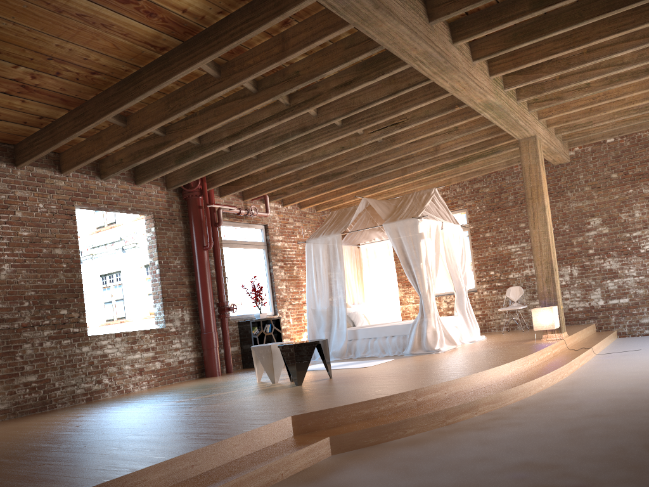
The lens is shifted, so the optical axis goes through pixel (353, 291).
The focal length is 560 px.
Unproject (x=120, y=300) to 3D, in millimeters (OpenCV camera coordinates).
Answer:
(-10878, 392, 26187)

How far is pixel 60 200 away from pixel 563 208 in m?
8.70

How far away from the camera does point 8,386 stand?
21.9ft

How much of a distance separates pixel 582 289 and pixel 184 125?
7.78 meters

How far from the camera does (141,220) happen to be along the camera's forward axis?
82.7 ft

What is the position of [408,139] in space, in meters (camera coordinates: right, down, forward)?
(0.86, -2.36, 8.65)

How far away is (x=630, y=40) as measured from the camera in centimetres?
646

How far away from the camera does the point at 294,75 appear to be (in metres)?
6.13

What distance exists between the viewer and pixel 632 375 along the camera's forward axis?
623 centimetres

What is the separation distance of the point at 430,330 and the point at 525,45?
417 cm

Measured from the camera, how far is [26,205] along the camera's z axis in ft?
23.3

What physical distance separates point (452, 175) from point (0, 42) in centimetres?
826

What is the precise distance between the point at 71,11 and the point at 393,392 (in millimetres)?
4250

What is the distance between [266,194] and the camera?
10.5 m

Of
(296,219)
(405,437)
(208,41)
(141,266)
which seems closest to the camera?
(405,437)

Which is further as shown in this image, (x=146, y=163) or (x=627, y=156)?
(x=627, y=156)

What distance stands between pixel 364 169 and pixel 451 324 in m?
3.10

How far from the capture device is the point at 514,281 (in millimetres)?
11416

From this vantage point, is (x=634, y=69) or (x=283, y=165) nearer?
(x=634, y=69)

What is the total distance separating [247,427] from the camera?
13.9 feet

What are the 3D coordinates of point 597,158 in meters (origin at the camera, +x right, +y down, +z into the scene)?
(4.60, -2.50, 10.52)

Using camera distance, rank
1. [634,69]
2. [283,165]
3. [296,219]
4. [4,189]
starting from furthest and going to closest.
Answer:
[296,219]
[283,165]
[634,69]
[4,189]

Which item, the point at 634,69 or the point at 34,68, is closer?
the point at 34,68
